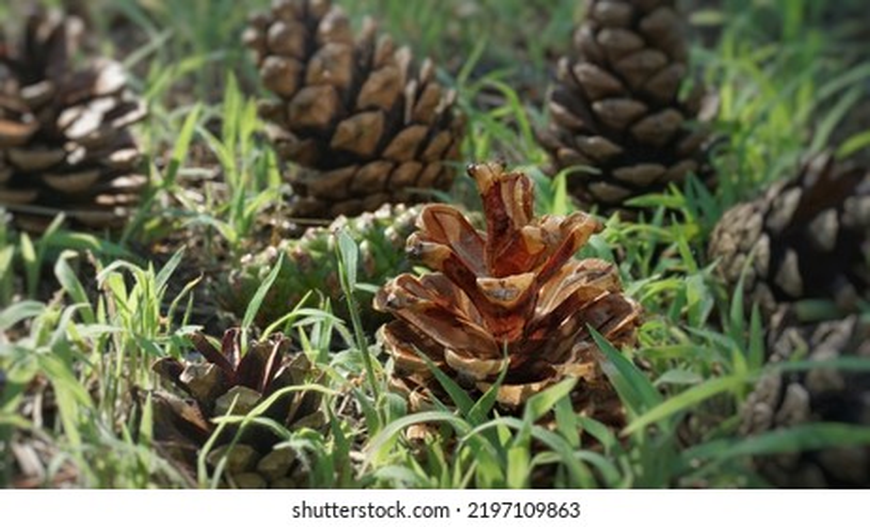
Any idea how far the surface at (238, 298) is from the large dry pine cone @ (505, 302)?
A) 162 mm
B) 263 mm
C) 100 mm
C

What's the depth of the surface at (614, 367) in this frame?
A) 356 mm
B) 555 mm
B

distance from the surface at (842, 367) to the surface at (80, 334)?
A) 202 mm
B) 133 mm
A

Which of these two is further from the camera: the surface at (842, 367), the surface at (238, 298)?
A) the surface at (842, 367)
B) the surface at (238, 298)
B

